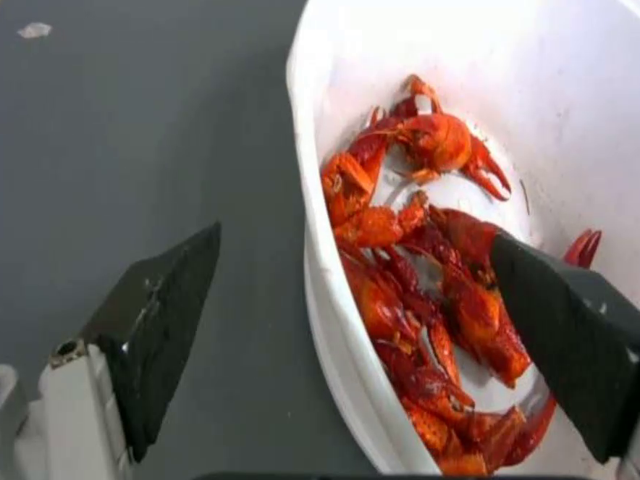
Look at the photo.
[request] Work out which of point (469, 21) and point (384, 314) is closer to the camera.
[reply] point (384, 314)
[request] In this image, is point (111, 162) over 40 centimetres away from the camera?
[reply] no
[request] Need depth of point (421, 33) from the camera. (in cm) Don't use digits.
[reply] nineteen centimetres
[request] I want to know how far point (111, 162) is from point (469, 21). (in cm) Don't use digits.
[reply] twenty-one centimetres
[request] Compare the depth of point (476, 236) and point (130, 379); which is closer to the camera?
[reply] point (130, 379)
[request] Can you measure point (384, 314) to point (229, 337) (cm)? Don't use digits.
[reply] eight centimetres
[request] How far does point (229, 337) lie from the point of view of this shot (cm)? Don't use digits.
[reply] eighteen centimetres
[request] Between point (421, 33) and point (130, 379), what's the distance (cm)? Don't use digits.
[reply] nineteen centimetres
